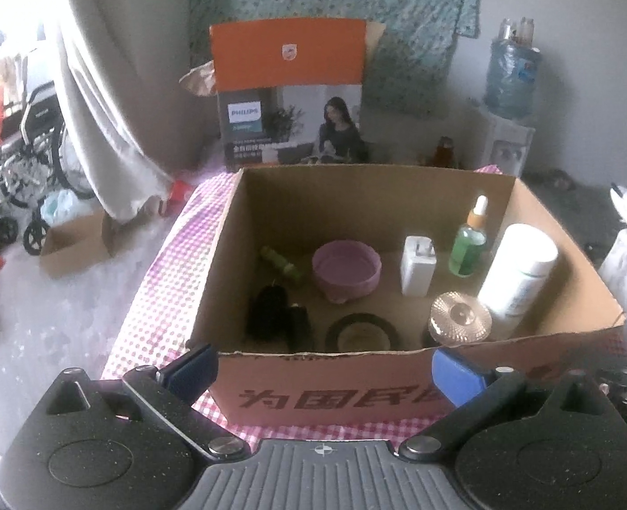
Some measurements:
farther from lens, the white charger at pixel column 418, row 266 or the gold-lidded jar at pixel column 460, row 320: The white charger
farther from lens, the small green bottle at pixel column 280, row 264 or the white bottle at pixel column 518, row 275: The small green bottle
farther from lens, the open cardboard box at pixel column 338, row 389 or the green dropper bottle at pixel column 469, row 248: The green dropper bottle
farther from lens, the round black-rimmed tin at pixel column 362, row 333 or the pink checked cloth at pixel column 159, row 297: The pink checked cloth
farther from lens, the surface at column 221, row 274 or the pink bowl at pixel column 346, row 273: The pink bowl at pixel column 346, row 273
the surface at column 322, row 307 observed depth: 31.5 centimetres
